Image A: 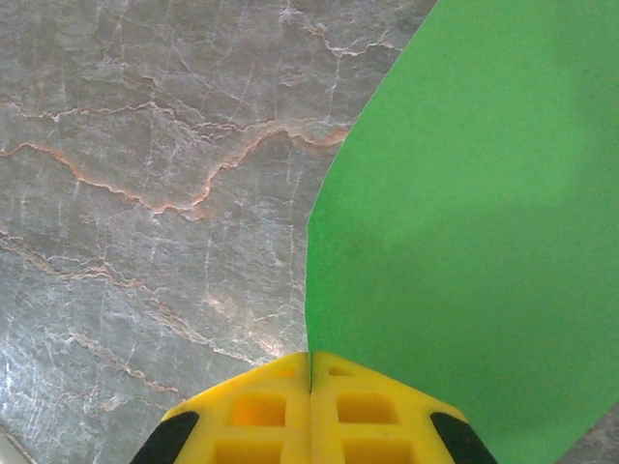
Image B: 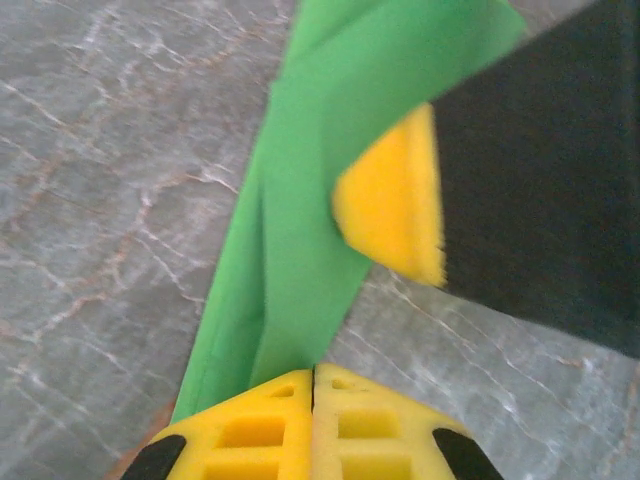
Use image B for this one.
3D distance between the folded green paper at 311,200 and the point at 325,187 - 0.6 cm
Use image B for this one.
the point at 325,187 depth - 10.9 cm
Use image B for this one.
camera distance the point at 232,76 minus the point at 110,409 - 2.4 cm
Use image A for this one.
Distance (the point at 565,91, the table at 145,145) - 14.5 cm
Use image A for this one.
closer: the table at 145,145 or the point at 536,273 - the point at 536,273
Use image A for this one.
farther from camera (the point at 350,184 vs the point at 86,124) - the point at 86,124
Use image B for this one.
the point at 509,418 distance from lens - 11.4 cm
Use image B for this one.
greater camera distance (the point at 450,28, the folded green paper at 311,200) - the point at 450,28
